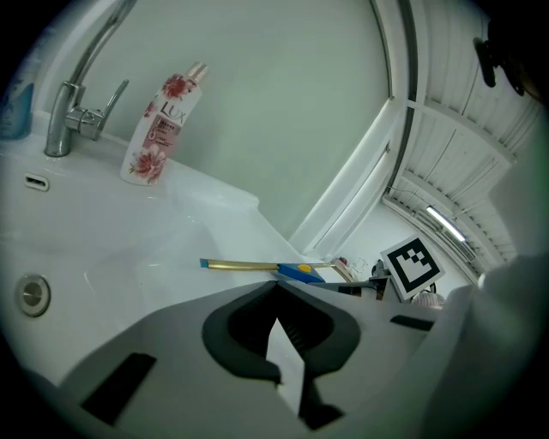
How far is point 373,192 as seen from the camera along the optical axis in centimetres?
159.7

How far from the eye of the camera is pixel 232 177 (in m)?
0.494

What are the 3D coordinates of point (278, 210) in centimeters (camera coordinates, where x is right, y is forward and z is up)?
(2.9, 80.9, 5.8)

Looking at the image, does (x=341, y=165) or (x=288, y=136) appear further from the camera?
(x=341, y=165)

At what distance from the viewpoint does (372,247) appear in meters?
2.785

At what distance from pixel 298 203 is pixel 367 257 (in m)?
3.111

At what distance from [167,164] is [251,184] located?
378 mm

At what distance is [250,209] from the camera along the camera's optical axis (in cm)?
43.1

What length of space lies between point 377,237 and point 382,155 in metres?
2.109

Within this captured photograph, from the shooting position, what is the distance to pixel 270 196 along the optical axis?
69.3cm

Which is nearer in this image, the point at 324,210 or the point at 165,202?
the point at 165,202

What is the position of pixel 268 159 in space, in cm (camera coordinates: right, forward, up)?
(-2.1, 54.3, 27.0)

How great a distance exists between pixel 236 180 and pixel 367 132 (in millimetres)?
1266

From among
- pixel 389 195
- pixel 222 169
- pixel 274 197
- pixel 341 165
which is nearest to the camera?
pixel 222 169

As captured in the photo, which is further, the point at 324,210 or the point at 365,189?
the point at 365,189

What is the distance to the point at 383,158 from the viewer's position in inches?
59.98

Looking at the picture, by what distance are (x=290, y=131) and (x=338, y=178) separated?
0.691 m

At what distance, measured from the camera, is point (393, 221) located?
259.3 cm

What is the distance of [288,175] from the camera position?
0.677 m

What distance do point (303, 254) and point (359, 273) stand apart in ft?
8.778

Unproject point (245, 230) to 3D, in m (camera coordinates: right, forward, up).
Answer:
(-0.072, 0.330, -0.027)

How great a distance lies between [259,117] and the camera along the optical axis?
1.318 feet

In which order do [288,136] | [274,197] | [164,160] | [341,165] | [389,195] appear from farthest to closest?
[389,195]
[341,165]
[274,197]
[288,136]
[164,160]
